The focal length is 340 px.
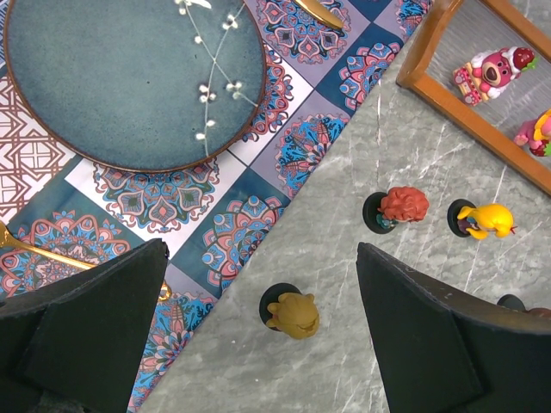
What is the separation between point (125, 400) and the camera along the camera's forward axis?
0.360 ft

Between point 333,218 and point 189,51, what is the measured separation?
0.718 ft

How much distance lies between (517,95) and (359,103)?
0.251 metres

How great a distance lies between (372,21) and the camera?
0.389 m

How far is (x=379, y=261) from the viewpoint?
11.7 cm

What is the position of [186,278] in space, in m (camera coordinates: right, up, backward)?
(-0.080, -0.064, -0.308)

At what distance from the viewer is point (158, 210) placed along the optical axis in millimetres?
308

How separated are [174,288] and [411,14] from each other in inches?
16.07

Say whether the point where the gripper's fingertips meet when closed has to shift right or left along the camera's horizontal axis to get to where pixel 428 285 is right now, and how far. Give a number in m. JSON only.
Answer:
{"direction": "right", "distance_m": 0.049}

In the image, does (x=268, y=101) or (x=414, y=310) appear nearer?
(x=414, y=310)

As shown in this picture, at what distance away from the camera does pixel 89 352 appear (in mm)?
88

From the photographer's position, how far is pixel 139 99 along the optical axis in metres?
0.302

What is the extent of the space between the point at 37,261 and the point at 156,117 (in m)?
0.157

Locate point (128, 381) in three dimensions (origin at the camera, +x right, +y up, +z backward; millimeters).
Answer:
(-49, -58, -111)

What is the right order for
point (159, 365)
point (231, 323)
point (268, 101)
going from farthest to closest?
point (268, 101) > point (231, 323) > point (159, 365)

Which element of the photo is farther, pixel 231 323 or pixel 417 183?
pixel 417 183

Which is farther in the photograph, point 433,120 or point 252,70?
point 433,120

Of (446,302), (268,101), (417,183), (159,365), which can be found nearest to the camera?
(446,302)

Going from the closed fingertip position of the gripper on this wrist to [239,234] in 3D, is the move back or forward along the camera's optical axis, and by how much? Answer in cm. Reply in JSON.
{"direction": "forward", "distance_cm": 17.5}

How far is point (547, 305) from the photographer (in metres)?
0.437

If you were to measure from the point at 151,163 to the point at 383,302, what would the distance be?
0.237 m

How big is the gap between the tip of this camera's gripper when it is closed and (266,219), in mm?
183

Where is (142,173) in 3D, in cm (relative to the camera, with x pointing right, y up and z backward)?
(-12.0, 3.2, -30.5)

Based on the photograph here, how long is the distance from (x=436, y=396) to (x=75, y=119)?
30.9 centimetres

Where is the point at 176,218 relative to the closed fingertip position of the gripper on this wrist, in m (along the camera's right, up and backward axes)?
(-0.085, 0.009, -0.162)

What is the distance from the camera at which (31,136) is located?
28.3cm

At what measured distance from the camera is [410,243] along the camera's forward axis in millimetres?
384
